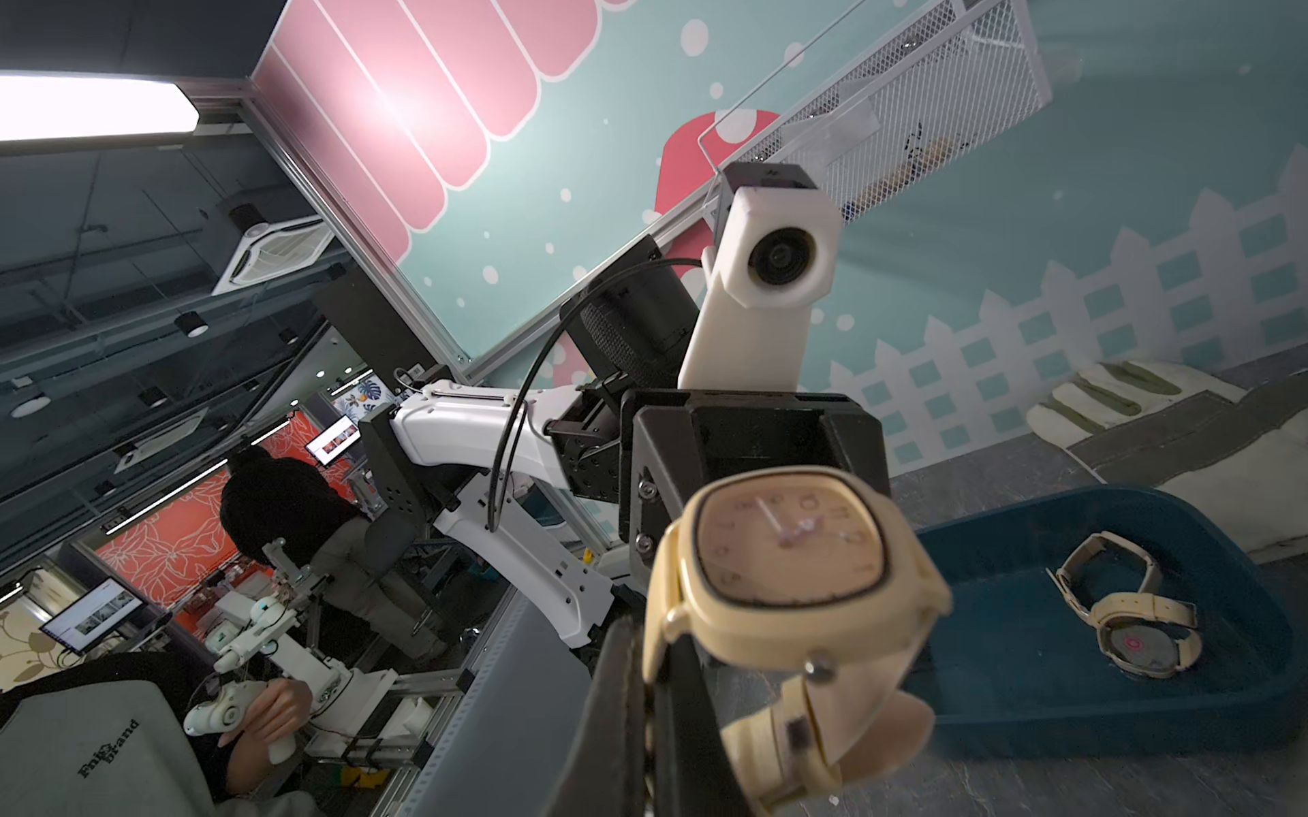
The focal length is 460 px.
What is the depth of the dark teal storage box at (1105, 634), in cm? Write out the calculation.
Actual size ≈ 18.6 cm
Edges: (1104, 486), (1106, 754)
Size in pixels = √((1106 - 1104)² + (754 - 486)²) = 268 px
Depth = focal length · actual size / size in pixels = 460 · 18.6 / 268 = 31.9 cm
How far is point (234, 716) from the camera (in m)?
0.76
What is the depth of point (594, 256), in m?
0.65
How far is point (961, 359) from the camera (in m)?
0.57
